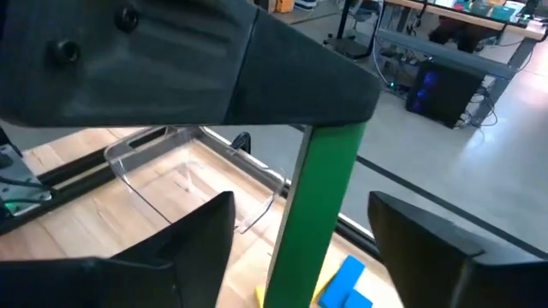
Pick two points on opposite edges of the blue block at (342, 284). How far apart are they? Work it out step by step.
True size ~ 3.0 cm
Endpoints: (333, 279), (352, 291)
Apparent size = sqrt((352 - 333)**2 + (291 - 279)**2) = 22 px
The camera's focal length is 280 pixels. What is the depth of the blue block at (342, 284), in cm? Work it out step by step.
Distance from the camera = focal length * true size / apparent size = 280 * 3.0 / 22 = 38.2 cm
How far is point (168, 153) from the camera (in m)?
0.588
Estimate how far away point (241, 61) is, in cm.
6.8
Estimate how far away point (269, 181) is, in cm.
54.6
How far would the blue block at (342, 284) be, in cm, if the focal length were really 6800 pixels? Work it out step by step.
Distance from the camera = focal length * true size / apparent size = 6800 * 3.0 / 22 = 927.3 cm
